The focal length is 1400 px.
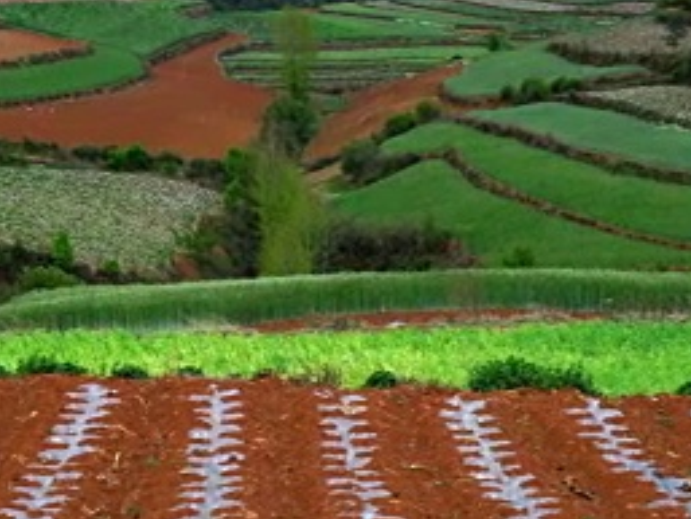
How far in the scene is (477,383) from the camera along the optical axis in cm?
2160

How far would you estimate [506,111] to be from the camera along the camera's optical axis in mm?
69041

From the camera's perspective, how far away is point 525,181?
55.9 m

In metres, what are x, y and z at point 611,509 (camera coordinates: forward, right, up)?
(15.52, 2.86, -2.71)

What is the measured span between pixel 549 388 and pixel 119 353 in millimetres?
7025

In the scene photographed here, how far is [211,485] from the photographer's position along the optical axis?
51.6 feet

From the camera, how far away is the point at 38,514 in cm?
1448

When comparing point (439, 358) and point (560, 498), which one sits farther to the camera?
point (439, 358)

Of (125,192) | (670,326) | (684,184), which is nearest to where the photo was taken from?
(670,326)

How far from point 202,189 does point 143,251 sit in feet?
41.6

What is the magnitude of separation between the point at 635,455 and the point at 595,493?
184 centimetres

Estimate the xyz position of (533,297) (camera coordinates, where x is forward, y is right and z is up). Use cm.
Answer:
(3485, 456, -92)

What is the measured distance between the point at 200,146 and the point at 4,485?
5909cm

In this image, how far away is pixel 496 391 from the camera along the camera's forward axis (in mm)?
21102

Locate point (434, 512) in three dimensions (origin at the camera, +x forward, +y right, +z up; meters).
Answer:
(14.99, 0.93, -2.68)

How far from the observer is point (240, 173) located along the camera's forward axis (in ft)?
206

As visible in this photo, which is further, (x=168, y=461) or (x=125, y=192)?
(x=125, y=192)

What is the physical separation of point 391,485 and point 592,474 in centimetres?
256

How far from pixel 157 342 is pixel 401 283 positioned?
12077mm

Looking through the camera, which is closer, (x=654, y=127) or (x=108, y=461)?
(x=108, y=461)

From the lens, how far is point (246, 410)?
19185 mm

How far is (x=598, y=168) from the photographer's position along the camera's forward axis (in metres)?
56.5

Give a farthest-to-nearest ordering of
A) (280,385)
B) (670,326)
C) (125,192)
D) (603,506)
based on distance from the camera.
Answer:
(125,192) > (670,326) > (280,385) > (603,506)
